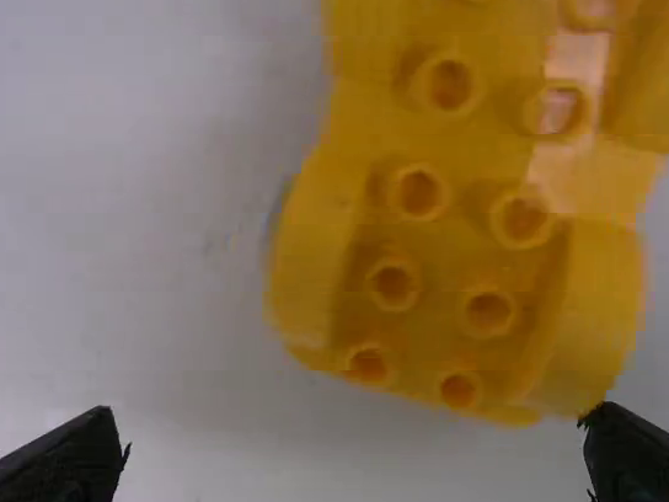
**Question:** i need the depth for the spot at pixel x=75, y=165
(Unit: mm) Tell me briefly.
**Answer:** 112 millimetres from the camera.

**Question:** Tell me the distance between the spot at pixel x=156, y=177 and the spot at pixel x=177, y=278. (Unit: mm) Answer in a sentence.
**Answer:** My estimate is 24 millimetres.

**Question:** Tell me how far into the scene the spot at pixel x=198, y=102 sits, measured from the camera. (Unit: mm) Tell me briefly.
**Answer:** 101 millimetres, roughly.

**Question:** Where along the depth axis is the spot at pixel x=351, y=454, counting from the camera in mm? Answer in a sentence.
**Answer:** That's 123 millimetres.

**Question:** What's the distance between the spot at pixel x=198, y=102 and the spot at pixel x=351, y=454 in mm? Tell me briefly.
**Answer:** ~92 millimetres

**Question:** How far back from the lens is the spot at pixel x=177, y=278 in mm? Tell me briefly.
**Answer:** Maybe 116 millimetres.

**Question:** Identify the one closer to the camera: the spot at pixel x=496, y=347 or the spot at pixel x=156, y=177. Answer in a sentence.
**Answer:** The spot at pixel x=496, y=347 is closest.

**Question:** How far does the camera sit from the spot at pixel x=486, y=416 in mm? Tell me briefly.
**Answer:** Estimated at 89 millimetres.

